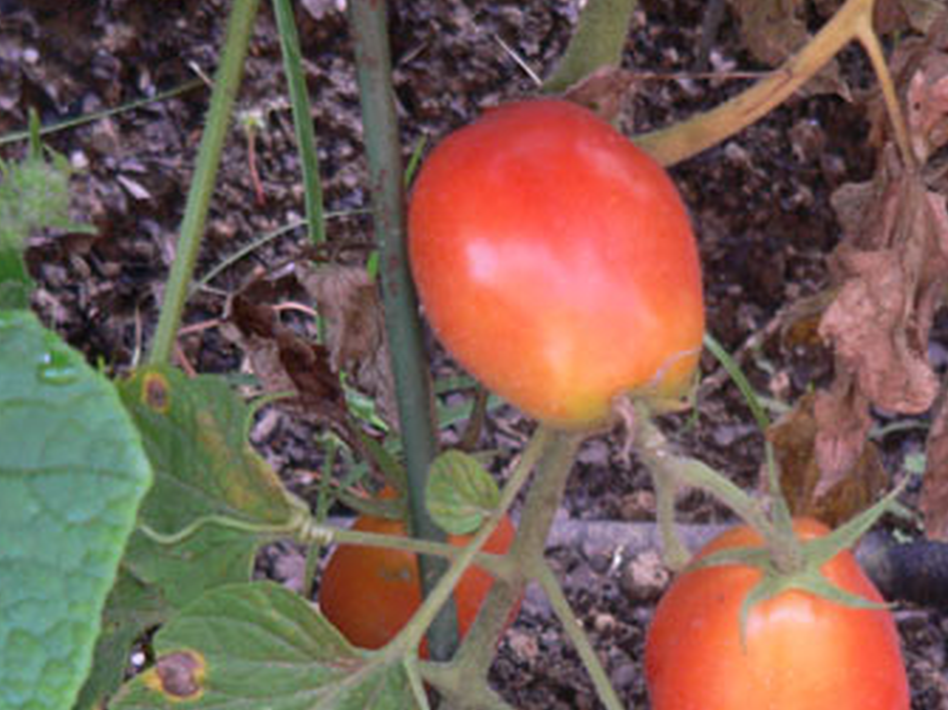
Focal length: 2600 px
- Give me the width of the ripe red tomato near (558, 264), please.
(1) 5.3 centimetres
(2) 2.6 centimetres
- (1) 5.3 centimetres
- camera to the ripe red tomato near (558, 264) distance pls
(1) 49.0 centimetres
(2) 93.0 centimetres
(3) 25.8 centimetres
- (1) 49.0 centimetres
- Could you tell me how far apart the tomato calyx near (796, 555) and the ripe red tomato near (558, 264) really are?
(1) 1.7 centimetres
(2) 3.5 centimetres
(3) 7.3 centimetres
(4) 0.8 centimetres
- (3) 7.3 centimetres
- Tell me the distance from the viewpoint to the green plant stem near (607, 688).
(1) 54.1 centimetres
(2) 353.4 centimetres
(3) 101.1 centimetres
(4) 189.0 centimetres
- (1) 54.1 centimetres
